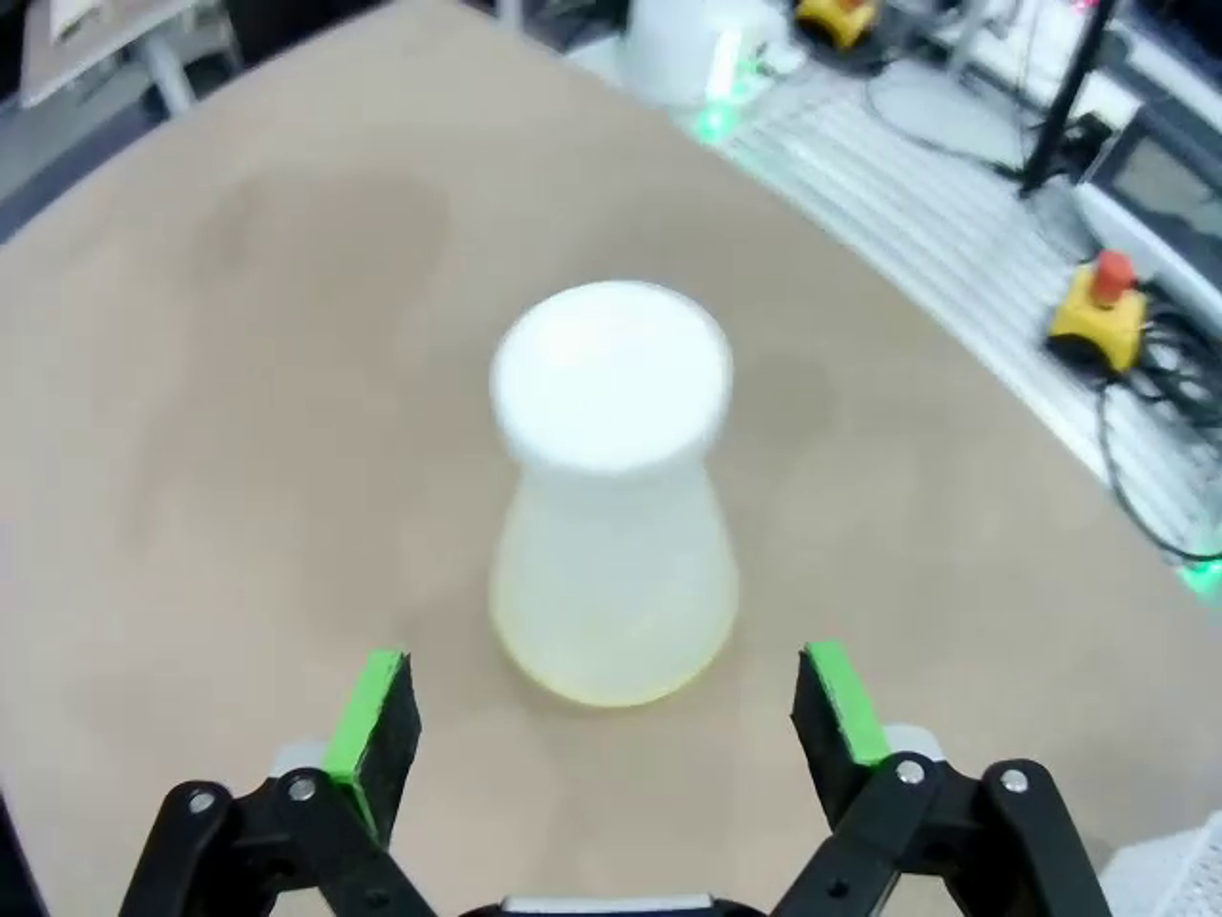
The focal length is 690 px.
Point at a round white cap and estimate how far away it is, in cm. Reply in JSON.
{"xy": [613, 373], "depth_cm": 14.8}
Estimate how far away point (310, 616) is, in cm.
29.7
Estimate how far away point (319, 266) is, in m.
0.400
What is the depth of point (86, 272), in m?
0.420
